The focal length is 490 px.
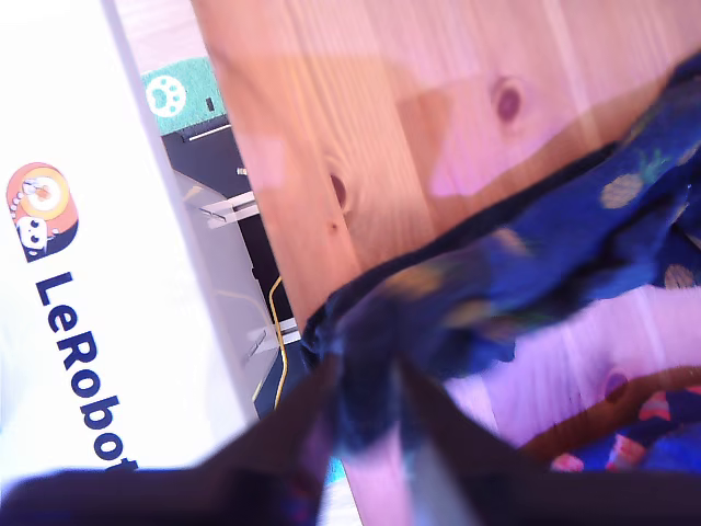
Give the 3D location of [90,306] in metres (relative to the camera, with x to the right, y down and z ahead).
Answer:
(-0.136, 0.021, 0.253)

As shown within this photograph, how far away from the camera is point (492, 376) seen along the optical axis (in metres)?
0.27

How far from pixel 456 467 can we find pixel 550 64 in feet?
0.77

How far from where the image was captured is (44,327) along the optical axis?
0.832 feet

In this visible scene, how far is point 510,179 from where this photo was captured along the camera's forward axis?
0.26 meters

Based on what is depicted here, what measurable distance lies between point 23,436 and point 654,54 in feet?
1.24

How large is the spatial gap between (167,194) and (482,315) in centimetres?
17.2

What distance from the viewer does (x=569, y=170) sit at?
0.826ft

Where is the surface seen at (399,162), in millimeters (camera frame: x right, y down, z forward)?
(22, -54, 261)

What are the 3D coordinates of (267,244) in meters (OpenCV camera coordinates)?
(-0.049, -0.011, 0.268)

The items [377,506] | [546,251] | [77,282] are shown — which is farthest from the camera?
[377,506]

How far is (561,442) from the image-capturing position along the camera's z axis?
265 mm

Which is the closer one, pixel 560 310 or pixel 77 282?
pixel 560 310

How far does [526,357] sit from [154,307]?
0.641 ft

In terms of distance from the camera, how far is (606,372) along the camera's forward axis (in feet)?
0.86

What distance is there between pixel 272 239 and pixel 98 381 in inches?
4.50

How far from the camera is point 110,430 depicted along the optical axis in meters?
0.26

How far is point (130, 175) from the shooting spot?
0.26 meters

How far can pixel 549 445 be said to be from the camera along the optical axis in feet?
0.87

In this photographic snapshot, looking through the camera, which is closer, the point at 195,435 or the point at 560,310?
the point at 560,310

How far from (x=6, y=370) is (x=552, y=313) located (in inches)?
10.78

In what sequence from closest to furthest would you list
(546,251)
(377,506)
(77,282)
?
1. (546,251)
2. (77,282)
3. (377,506)
